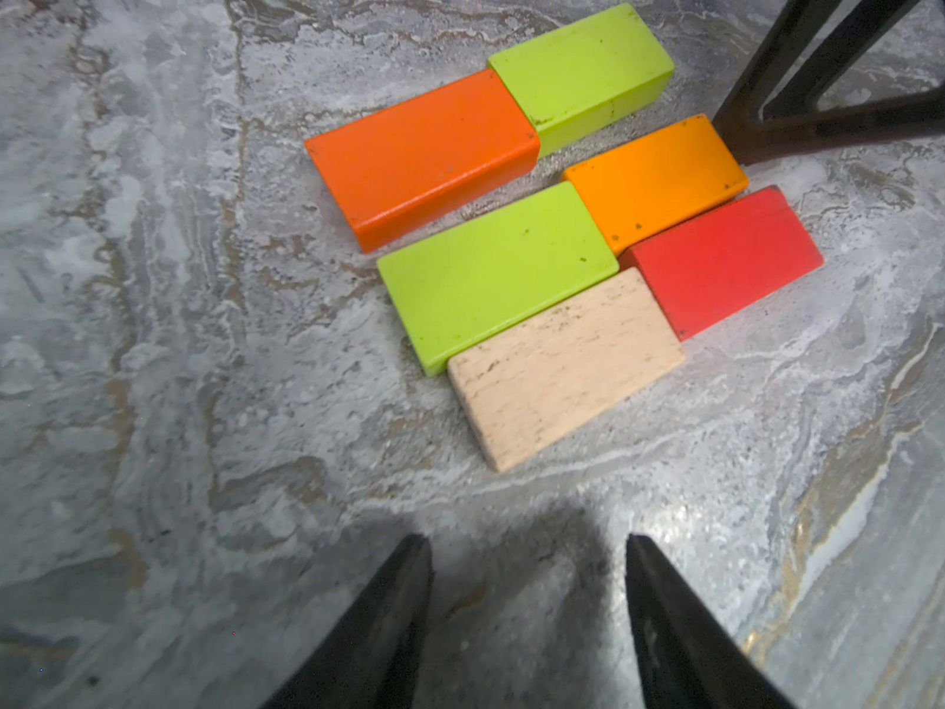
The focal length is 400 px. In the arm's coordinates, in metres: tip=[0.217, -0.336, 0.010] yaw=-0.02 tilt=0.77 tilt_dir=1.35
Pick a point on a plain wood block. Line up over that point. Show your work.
Plain wood block: at (591, 350)
Where the gripper would land: (528, 556)
Gap right in the picture ~ 0.014 m
Gap up in the picture ~ 0.046 m
Picture right, in the arm's axes = (cos(yaw), sin(yaw)) = (cos(-0.02), sin(-0.02)) = (1.000, -0.020)
Picture up, in the arm's axes = (-sin(yaw), cos(yaw)) = (0.020, 1.000)
Move = gap right * picture right + gap up * picture up = 0.014 * (1.000, -0.020) + 0.046 * (0.020, 1.000) = (0.015, 0.046) m
Goal = tip + move = (0.217, -0.336) + (0.015, 0.046) = (0.232, -0.290) m
Length of the move = sqrt(0.015**2 + 0.046**2) = 0.048 m
Lined up before the move (within 0.02 m)? 0.048 >= 0.02, so no
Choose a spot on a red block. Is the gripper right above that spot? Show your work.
Red block: at (745, 249)
Where the gripper would land: (528, 556)
Gap right in the picture ~ 0.061 m
Gap up in the picture ~ 0.076 m
Picture right, in the arm's axes = (cos(yaw), sin(yaw)) = (cos(-0.02), sin(-0.02)) = (1.000, -0.020)
Picture up, in the arm's axes = (-sin(yaw), cos(yaw)) = (0.020, 1.000)
Move = gap right * picture right + gap up * picture up = 0.061 * (1.000, -0.020) + 0.076 * (0.020, 1.000) = (0.063, 0.075) m
Goal = tip + move = (0.217, -0.336) + (0.063, 0.075) = (0.280, -0.261) m
Length of the move = sqrt(0.063**2 + 0.075**2) = 0.098 m
Lined up (within 0.02 m)? 0.098 >= 0.02, so no
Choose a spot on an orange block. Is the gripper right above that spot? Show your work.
Orange block: at (433, 151)
Where the gripper would land: (528, 556)
Gap right in the picture ~ -0.028 m
Gap up in the picture ~ 0.096 m
Picture right, in the arm's axes = (cos(yaw), sin(yaw)) = (cos(-0.02), sin(-0.02)) = (1.000, -0.020)
Picture up, in the arm's axes = (-sin(yaw), cos(yaw)) = (0.020, 1.000)
Move = gap right * picture right + gap up * picture up = -0.028 * (1.000, -0.020) + 0.096 * (0.020, 1.000) = (-0.026, 0.097) m
Goal = tip + move = (0.217, -0.336) + (-0.026, 0.097) = (0.191, -0.239) m
Length of the move = sqrt((-0.026)**2 + 0.097**2) = 0.100 m
Lined up (within 0.02 m)? 0.100 >= 0.02, so no
